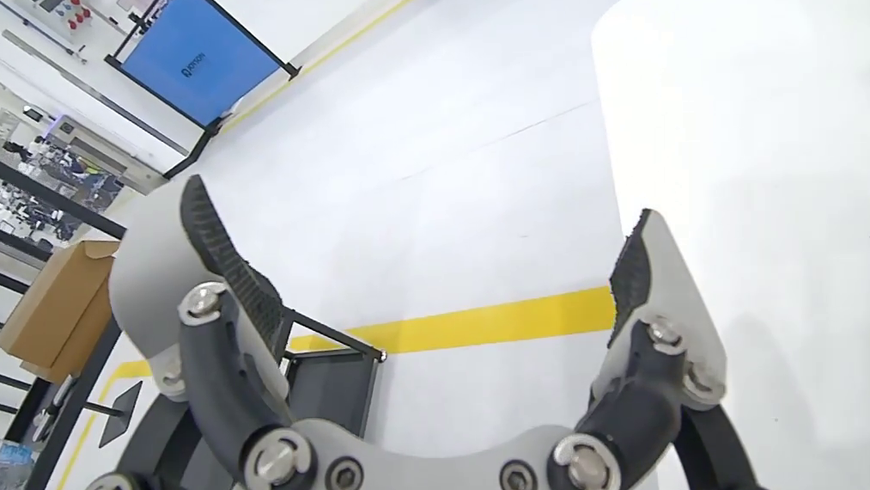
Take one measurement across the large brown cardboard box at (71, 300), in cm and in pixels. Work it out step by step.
Real span ≈ 23.0 cm
Edge pixels: (27, 369), (111, 241)
Span in pixels = √((111 - 27)² + (369 - 241)²) = 153 px
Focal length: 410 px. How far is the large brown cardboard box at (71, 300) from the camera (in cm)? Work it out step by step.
Depth = focal length × real span / span in pixels = 410 × 23.0 / 153 = 61.6 cm
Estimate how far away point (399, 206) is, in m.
1.560
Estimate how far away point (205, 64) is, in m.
3.643
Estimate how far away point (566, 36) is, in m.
1.529
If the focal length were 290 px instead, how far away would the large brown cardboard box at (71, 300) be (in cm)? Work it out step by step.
Depth = focal length × real span / span in pixels = 290 × 23.0 / 153 = 43.6 cm
